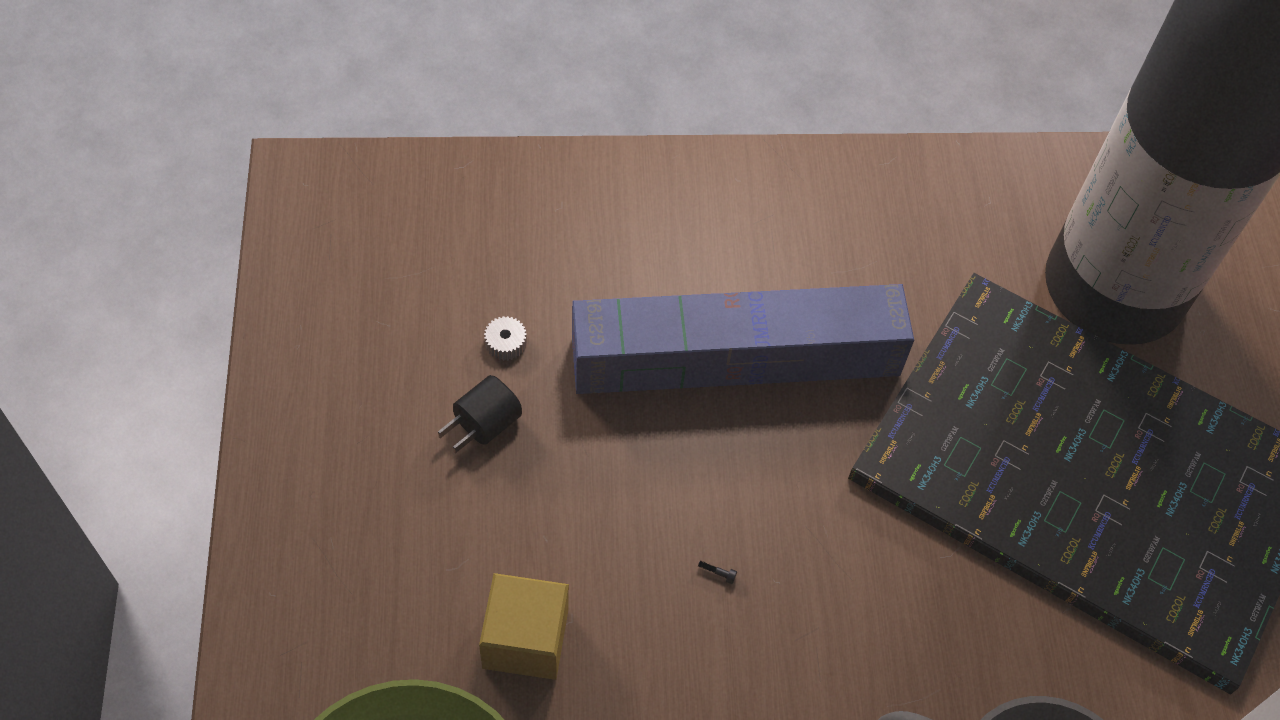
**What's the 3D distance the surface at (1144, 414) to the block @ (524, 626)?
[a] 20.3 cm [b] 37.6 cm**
[b] 37.6 cm

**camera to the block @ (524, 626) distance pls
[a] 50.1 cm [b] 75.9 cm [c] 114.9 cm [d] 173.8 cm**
[b] 75.9 cm

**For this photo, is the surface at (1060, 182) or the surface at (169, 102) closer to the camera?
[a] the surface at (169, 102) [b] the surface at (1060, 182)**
[b] the surface at (1060, 182)

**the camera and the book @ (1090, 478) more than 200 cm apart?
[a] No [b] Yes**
[a] No

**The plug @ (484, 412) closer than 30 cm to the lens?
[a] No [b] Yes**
[a] No

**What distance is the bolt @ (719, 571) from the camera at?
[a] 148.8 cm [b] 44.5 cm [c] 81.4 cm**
[c] 81.4 cm

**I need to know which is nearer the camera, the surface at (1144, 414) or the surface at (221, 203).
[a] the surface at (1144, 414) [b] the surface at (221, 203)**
[a] the surface at (1144, 414)

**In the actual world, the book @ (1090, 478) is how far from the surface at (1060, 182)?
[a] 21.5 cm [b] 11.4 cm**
[a] 21.5 cm

